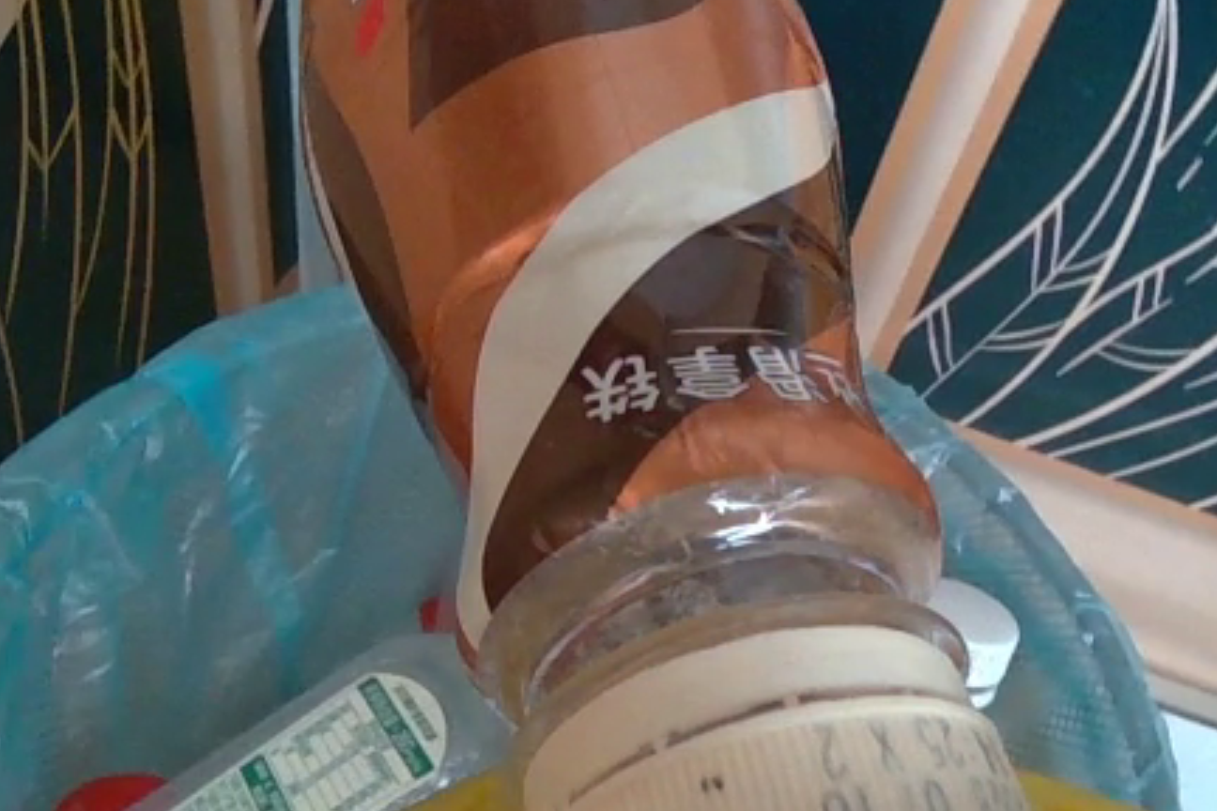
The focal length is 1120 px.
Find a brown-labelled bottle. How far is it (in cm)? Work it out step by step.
Location: (570, 128)
Opposite edges: (444, 450), (852, 332)
Size in the image = √((852 - 444)² + (450 - 332)²) = 425 px
Real size ≈ 3.7 cm
Distance = focal length × real size / size in the image = 1120 × 3.7 / 425 = 9.8 cm
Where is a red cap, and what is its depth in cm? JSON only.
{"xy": [94, 803], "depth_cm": 23.9}
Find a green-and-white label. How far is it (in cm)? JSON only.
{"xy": [370, 742], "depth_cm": 22.4}
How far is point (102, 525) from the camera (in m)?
0.240
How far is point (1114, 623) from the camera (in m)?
0.274
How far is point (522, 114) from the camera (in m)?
0.097
